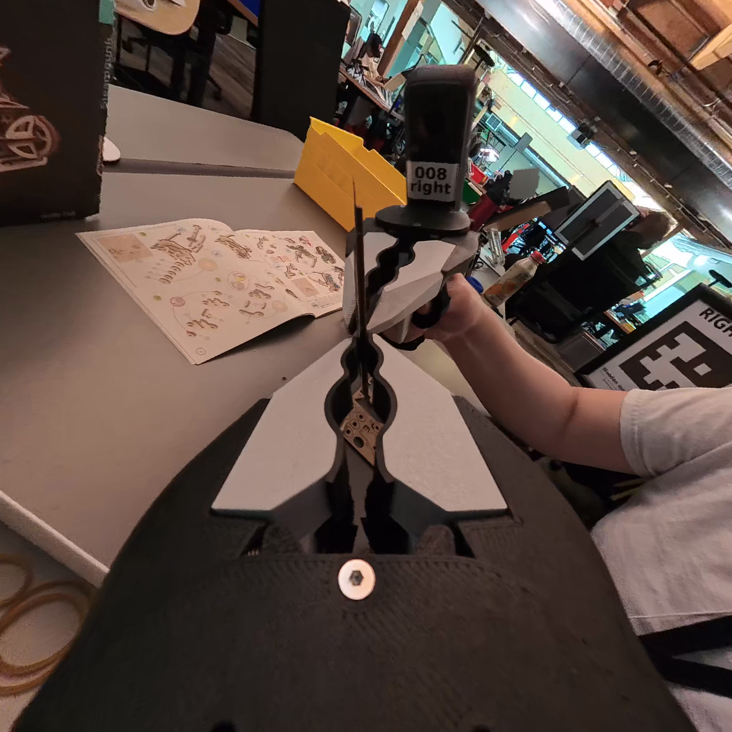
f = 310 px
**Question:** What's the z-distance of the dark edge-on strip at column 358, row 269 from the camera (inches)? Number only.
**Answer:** 5.3

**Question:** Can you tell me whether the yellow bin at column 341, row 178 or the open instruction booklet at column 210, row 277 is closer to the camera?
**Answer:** open instruction booklet

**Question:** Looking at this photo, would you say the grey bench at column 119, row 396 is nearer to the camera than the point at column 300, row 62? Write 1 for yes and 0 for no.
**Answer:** 1

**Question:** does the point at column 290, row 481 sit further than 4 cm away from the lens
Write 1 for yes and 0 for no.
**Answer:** 1

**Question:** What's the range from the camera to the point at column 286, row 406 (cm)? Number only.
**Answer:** 9.2

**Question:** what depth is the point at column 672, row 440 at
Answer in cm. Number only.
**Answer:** 32.6

